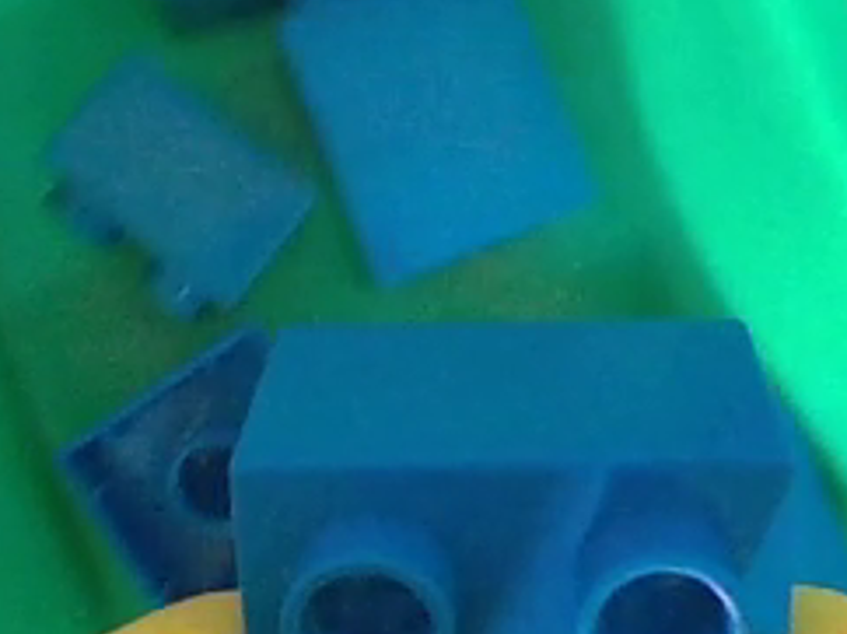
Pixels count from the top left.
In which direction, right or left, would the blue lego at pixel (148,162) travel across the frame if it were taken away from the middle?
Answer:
left
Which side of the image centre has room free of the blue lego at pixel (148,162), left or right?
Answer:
right
